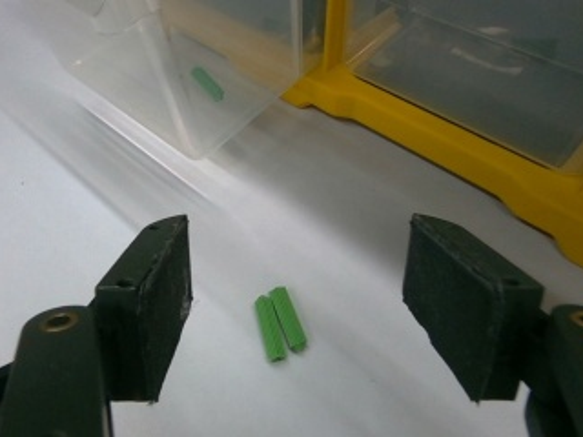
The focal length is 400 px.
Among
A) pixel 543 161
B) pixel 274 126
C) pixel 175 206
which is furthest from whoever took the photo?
pixel 274 126

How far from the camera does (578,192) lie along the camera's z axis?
0.155 meters

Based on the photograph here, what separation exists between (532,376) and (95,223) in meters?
0.176

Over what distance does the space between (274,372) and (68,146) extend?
16.5 cm

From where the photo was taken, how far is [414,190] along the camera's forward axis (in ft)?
0.616

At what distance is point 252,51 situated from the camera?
154mm

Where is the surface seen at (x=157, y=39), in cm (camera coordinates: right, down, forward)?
(-4.0, -5.4, 11.7)

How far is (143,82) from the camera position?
141mm

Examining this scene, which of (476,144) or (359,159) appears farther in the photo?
(359,159)

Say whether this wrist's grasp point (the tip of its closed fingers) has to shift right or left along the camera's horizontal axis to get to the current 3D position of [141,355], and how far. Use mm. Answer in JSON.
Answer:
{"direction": "left", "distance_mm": 27}

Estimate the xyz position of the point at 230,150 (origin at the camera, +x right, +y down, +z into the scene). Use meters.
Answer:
(-0.032, -0.036, 0.205)

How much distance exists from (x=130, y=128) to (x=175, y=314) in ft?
0.538

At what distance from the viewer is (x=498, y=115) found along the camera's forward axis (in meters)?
0.161

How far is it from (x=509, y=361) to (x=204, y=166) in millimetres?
159

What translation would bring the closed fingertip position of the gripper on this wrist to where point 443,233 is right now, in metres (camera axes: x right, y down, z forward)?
(0.033, -0.003, -0.021)

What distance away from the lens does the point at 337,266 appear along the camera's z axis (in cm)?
16.6

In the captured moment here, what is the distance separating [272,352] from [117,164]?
128 millimetres

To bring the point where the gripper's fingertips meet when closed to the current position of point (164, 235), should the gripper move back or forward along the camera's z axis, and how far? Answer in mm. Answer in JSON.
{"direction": "back", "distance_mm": 27}

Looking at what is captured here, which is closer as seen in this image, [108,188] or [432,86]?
[432,86]

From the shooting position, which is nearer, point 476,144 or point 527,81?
point 527,81

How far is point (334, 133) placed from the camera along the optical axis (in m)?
0.210

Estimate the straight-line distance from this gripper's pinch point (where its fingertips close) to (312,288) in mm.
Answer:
53

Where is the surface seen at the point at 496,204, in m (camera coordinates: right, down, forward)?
(0.091, -0.006, 0.182)

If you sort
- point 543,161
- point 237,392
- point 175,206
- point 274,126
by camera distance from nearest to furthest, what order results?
point 237,392, point 543,161, point 175,206, point 274,126

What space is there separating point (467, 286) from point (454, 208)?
0.110 m

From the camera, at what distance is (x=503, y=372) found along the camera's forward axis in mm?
75

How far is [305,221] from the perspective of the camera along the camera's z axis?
17.9 cm
